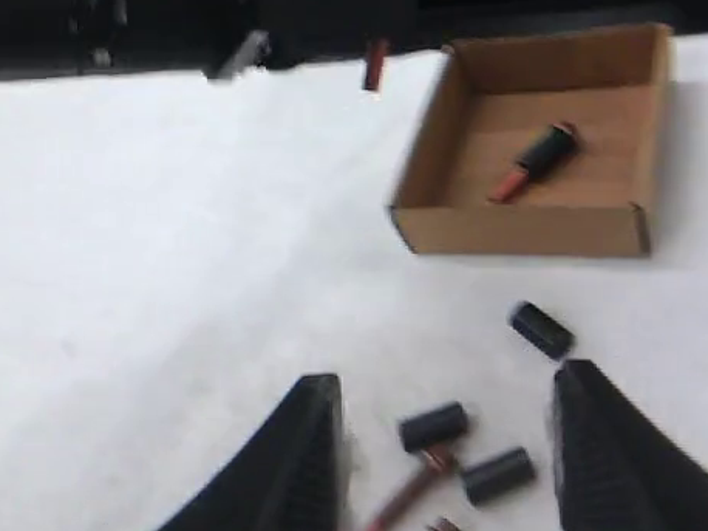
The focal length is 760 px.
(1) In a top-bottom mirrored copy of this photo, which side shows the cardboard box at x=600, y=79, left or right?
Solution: right
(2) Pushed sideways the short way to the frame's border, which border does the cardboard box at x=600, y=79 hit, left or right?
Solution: right
